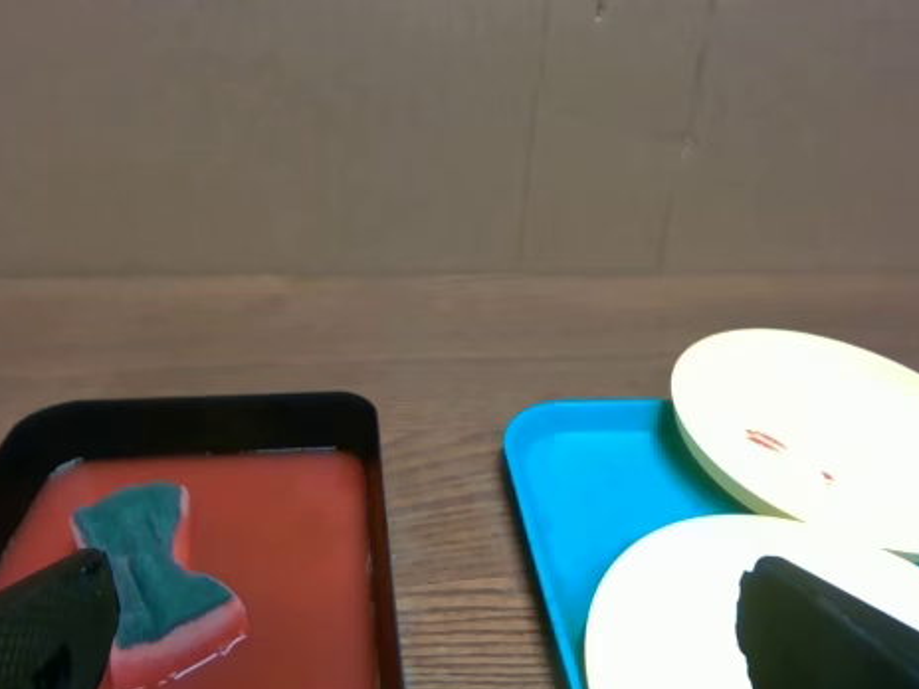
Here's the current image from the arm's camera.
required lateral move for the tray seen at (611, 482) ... right
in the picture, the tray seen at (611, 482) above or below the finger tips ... above
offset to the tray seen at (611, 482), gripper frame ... right by 103 mm, down by 152 mm, forward by 227 mm
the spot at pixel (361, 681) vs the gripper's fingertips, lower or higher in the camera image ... lower
